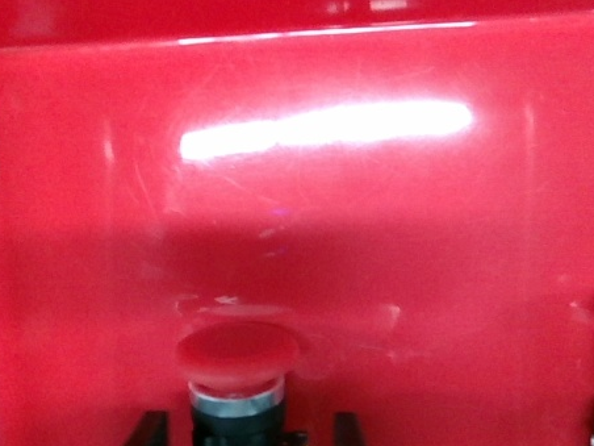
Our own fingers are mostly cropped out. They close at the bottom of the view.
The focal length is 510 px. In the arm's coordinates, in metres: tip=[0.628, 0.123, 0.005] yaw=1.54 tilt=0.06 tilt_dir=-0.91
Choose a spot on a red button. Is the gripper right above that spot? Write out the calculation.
Red button: at (238, 416)
Going straight down, the gripper lands at: (249, 437)
Offset right in the picture ≈ 0.000 m
Offset up in the picture ≈ 0.016 m
Picture right, in the arm's axes = (cos(yaw), sin(yaw)) = (cos(1.54), sin(1.54)) = (0.031, 1.000)
Picture up, in the arm's axes = (-sin(yaw), cos(yaw)) = (-1.000, 0.031)
Move = offset right · picture right + offset up · picture up = 0.000 · (0.031, 1.000) + 0.016 · (-1.000, 0.031) = (-0.016, 0.000) m
Goal = tip + move = (0.628, 0.123) + (-0.016, 0.000) = (0.612, 0.123) m
Length of the move = √((-0.016)² + 0.000²) = 0.016 m
Lined up (within 0.02 m)? 0.016 < 0.02, so yes
